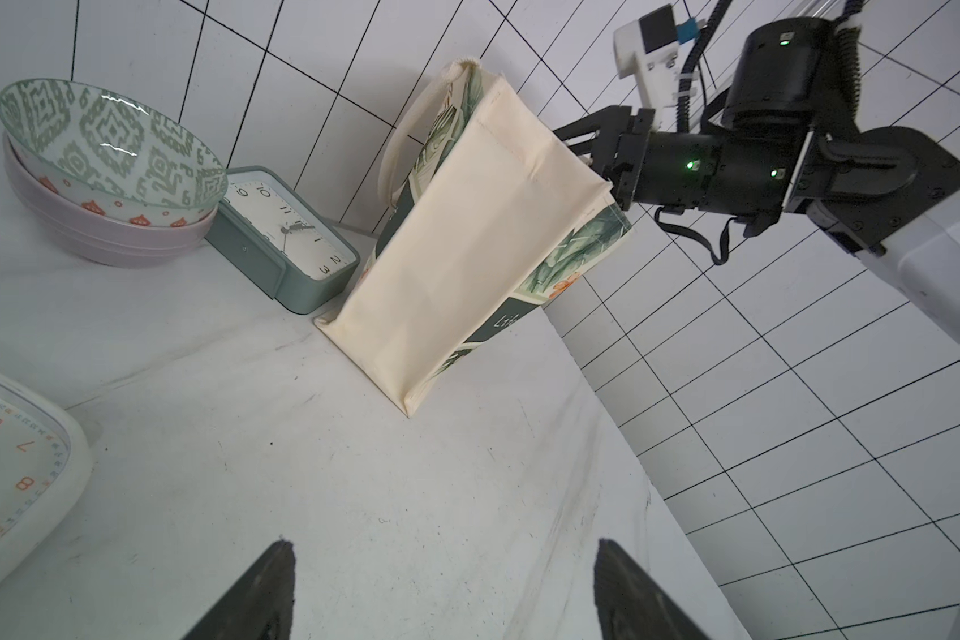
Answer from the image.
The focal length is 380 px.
If a tool sits on the right side of the grey rectangular alarm clock in the camera's view and pushes it sideways, will the grey rectangular alarm clock move away from the gripper?
yes
Should a person facing the camera turn left to look at the grey rectangular alarm clock?
no
